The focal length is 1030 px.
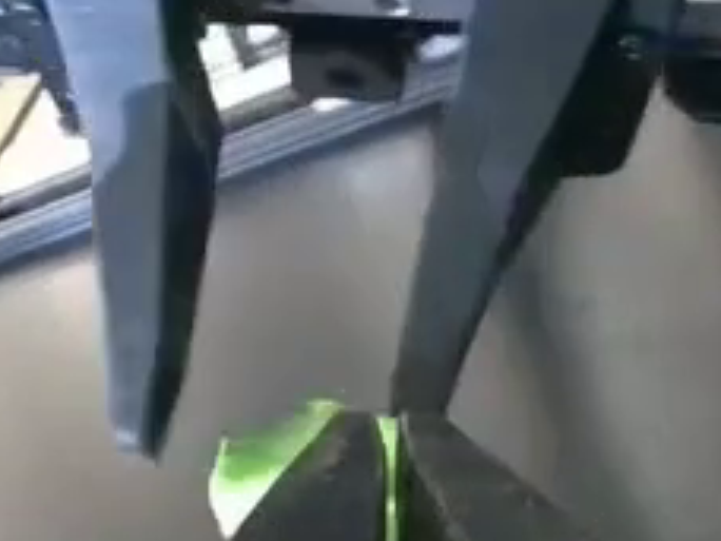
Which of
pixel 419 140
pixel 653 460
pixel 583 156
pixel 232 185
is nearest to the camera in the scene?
pixel 583 156

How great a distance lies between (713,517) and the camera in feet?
0.963

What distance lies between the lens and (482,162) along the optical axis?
5.57 inches

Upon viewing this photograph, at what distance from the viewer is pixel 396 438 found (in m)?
0.098

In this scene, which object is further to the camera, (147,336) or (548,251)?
(548,251)

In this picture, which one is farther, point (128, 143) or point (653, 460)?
point (653, 460)

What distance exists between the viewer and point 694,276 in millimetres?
383

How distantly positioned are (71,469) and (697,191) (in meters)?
0.285

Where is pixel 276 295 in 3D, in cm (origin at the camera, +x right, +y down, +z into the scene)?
(-4.0, 1.2, 48.1)

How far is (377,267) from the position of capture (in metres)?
0.470

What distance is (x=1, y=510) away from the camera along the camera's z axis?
420mm

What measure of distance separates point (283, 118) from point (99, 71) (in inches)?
18.56

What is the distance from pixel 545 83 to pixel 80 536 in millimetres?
306

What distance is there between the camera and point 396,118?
593mm

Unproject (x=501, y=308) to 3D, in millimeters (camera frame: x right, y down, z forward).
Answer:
(55, 15, 411)

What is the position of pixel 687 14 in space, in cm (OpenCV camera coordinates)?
(4.9, -3.9, 15.8)

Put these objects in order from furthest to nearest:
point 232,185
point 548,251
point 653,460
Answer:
point 232,185
point 548,251
point 653,460

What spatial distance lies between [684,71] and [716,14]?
2.3cm

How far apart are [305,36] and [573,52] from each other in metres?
0.059

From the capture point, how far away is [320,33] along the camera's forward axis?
0.601ft

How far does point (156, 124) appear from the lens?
0.147 meters

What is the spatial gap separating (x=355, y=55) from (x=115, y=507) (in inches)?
10.36
